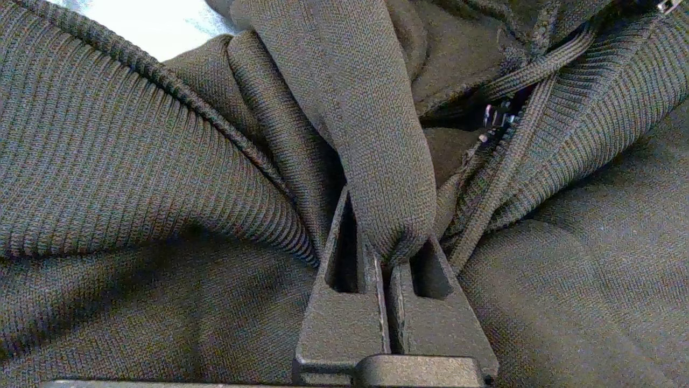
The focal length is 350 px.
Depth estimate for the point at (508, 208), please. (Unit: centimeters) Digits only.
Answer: 12.9
